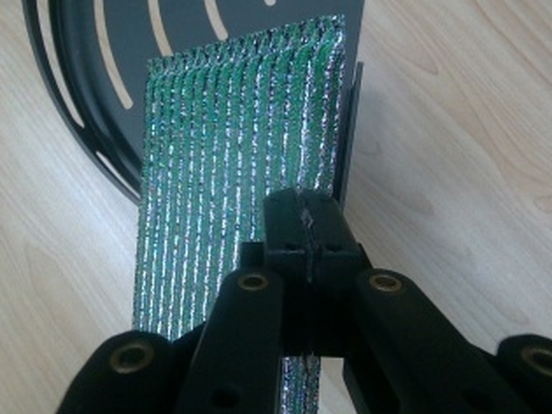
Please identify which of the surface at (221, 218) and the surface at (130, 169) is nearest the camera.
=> the surface at (221, 218)
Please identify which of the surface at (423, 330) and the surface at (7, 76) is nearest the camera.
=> the surface at (423, 330)
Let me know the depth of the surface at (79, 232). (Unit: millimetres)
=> 249 mm
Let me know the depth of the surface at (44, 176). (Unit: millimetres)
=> 253 mm
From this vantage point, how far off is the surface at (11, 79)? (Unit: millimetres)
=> 261 mm
